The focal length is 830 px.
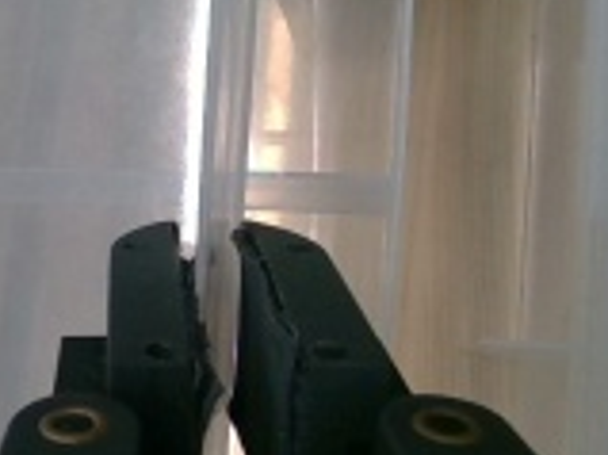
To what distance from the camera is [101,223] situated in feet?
0.576

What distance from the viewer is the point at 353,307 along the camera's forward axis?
9.3 cm

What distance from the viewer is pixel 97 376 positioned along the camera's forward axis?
0.286 ft

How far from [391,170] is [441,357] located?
6.1 cm

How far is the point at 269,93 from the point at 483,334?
0.103m

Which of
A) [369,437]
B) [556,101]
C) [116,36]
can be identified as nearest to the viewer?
[369,437]

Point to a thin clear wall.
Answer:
(212,21)

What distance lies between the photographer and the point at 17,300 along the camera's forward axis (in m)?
0.176

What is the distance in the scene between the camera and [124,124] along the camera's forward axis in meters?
0.178

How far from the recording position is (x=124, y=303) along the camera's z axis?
0.293 feet

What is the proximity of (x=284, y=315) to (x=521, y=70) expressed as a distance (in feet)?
0.698

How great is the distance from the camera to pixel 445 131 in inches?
11.11

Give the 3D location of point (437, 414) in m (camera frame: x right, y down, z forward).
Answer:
(0.011, 0.017, 0.078)

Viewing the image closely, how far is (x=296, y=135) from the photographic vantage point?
0.284m

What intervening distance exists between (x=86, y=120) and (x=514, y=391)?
0.517ft

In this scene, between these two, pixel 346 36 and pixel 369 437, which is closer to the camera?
pixel 369 437

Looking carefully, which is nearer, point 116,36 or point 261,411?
point 261,411

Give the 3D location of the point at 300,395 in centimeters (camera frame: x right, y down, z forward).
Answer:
(-0.1, 1.6, 8.2)
